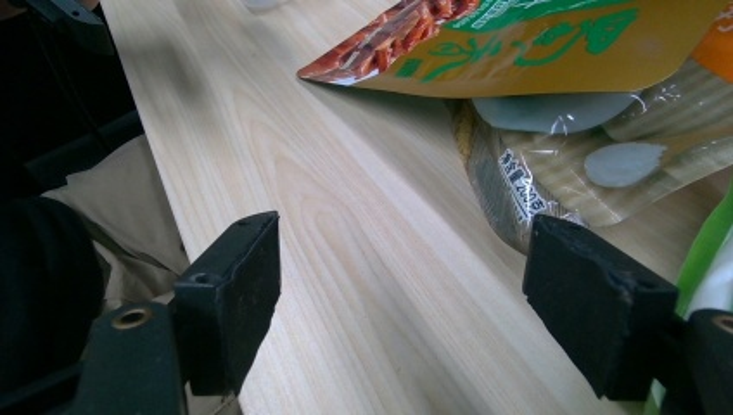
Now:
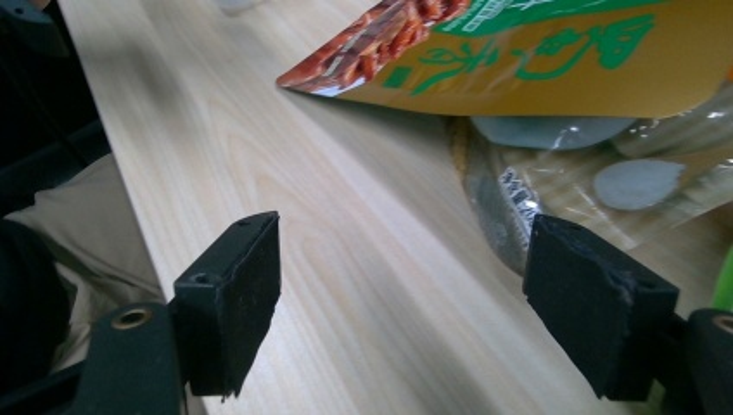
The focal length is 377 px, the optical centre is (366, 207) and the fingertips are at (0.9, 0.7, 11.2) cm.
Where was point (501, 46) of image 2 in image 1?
[504, 40]
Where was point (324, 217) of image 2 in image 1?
[336, 194]
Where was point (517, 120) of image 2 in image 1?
[516, 105]
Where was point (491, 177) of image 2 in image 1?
[492, 159]
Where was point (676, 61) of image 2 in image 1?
[652, 44]
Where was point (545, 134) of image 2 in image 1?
[542, 120]
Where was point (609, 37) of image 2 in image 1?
[597, 28]
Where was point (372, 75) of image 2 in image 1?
[386, 67]
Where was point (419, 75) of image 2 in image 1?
[428, 65]
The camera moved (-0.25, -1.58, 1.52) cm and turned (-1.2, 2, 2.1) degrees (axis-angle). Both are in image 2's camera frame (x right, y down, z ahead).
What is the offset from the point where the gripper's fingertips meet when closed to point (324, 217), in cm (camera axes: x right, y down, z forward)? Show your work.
Match in image 1: (336, 194)
Lens distortion: small
Without the rotation = (336, 194) rotated by (1.2, -2, -2.1) degrees = (322, 187)
Disparity in y = 187 - 217 = -30 px
Pixels from centre = 187 - 207 = -20 px
Depth = (focal length * move down - pixels from centre * move ahead) / disparity = (377 * (-1.58) - (-20) * 1.52) / (-30) = (-595.66 - (-30.4)) / (-30) = -565.26 / (-30) = 18.8 cm
Right of the camera = (x - centre x) * depth / focal length = (324 - 366) * 18.8 / 377 = -2.1 cm
Down from the camera = (y - centre y) * depth / focal length = (217 - 207) * 18.8 / 377 = 0.5 cm
From the fingertips = (right, down, depth) - fingertips = (-2.1, 0.5, 18.8) - (0.9, 0.7, 11.2) = (-3.0, -0.2, 7.6) cm
Between the fingers? no
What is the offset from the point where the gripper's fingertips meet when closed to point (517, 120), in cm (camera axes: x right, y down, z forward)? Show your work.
Match in image 1: (516, 105)
Lens distortion: small
Without the rotation = (516, 105) rotated by (1.2, -2, -2.1) degrees = (498, 93)
Disparity in y = 93 - 120 = -27 px
Pixels from centre = 93 - 207 = -114 px
Depth = (focal length * move down - pixels from centre * move ahead) / disparity = (377 * (-1.58) - (-114) * 1.52) / (-27) = (-595.66 - (-173.28)) / (-27) = -422.38 / (-27) = 15.6 cm
Right of the camera = (x - centre x) * depth / focal length = (517 - 366) * 15.6 / 377 = 6.2 cm
Down from the camera = (y - centre y) * depth / focal length = (120 - 207) * 15.6 / 377 = -3.6 cm
From the fingertips = (right, down, depth) - fingertips = (6.2, -3.6, 15.6) - (0.9, 0.7, 11.2) = (5.3, -4.3, 4.4) cm
Between the fingers? no
